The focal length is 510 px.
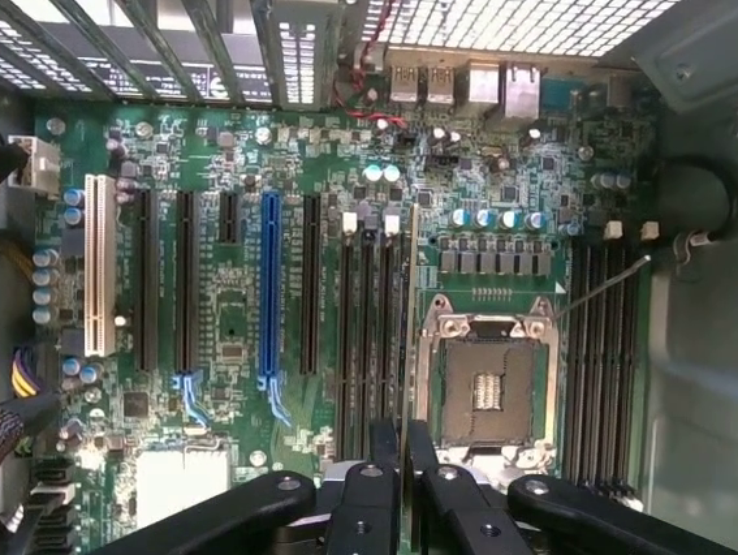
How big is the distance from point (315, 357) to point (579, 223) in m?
0.158

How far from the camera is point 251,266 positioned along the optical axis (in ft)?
0.844

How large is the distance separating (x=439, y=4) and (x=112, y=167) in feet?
0.551

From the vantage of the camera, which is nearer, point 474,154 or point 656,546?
point 656,546

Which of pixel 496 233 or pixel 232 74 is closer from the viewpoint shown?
pixel 232 74

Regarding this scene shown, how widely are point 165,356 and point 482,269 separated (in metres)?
0.166

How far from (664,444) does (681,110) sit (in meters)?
0.171

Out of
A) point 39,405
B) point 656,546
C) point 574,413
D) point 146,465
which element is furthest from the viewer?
point 574,413

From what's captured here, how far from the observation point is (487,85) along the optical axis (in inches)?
9.51

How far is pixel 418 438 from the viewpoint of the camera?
140 millimetres

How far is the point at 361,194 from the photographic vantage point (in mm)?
263

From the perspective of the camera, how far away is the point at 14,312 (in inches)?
9.32

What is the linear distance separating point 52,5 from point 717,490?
0.331m

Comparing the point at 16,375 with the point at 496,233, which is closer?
the point at 16,375

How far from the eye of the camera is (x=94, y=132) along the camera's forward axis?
0.246 metres

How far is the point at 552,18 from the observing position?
200mm

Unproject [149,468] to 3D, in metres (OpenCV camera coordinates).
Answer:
(-0.109, 0.095, 0.248)

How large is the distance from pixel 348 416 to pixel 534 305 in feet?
0.377

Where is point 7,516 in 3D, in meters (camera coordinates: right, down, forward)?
(-0.176, 0.116, 0.239)

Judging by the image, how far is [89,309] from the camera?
233mm

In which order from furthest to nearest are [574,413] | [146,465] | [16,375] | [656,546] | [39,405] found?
[574,413] → [146,465] → [16,375] → [39,405] → [656,546]

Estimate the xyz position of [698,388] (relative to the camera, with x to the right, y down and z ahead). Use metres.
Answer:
(0.163, 0.055, 0.255)

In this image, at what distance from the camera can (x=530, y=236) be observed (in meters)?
0.275
